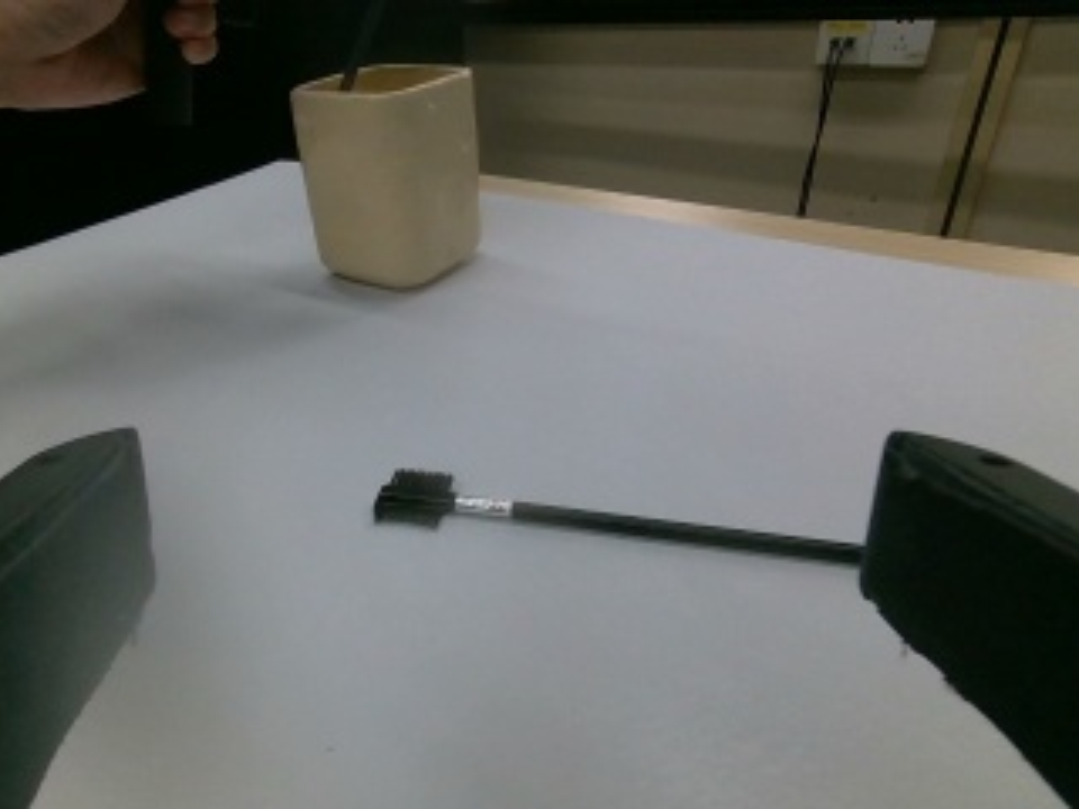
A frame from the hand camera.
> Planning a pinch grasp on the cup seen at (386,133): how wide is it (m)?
0.096
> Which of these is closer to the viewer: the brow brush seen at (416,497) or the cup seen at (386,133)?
brow brush
